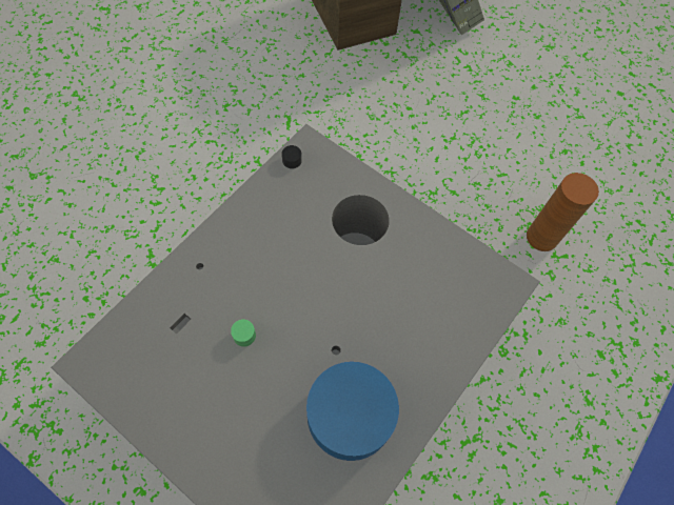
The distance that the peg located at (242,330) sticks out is 9 mm.
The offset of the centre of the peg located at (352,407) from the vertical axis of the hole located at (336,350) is 34 mm.
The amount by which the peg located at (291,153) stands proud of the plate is 8 mm.
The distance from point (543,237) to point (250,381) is 217 mm.
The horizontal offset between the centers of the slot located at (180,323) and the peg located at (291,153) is 120 mm.
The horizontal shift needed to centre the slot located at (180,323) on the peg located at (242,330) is 35 mm.
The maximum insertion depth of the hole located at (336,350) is 8 mm.
